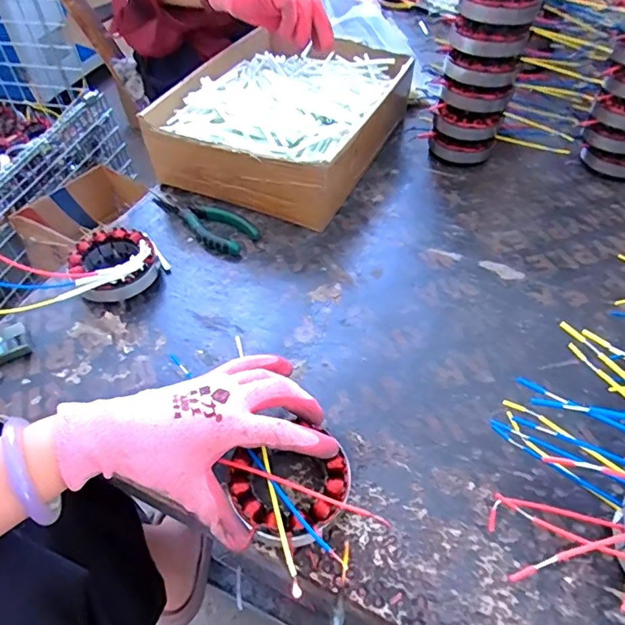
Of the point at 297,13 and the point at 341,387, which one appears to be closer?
the point at 341,387

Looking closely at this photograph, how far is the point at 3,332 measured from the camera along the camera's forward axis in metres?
0.457

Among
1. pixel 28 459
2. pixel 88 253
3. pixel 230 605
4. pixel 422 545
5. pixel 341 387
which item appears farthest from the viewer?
pixel 230 605

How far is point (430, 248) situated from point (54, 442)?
1.363ft

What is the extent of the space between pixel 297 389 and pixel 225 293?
0.581 ft

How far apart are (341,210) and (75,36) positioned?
1.110 meters

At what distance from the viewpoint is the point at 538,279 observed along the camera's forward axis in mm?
524

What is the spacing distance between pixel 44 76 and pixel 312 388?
48.74 inches

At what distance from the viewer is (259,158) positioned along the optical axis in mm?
520

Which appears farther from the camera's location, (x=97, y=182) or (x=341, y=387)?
(x=97, y=182)

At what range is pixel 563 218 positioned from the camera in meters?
0.592

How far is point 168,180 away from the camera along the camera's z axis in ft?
2.001

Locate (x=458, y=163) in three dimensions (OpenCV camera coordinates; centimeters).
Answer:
(19.4, -19.9, 65.5)

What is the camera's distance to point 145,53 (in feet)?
3.177

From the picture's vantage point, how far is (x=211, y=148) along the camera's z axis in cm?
53.0

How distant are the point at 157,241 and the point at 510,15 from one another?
1.497 ft

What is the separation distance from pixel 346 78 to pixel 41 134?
0.773 m

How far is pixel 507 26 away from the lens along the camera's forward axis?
21.23 inches

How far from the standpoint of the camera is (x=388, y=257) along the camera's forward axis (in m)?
0.546

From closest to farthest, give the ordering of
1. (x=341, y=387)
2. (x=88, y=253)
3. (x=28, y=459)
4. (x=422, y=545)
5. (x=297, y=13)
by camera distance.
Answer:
(x=28, y=459)
(x=422, y=545)
(x=341, y=387)
(x=88, y=253)
(x=297, y=13)

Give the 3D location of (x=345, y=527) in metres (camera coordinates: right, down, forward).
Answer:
(0.024, 0.155, 0.353)

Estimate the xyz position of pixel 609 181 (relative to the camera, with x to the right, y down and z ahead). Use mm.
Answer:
(393, -173, 651)

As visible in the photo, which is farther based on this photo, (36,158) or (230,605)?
(36,158)
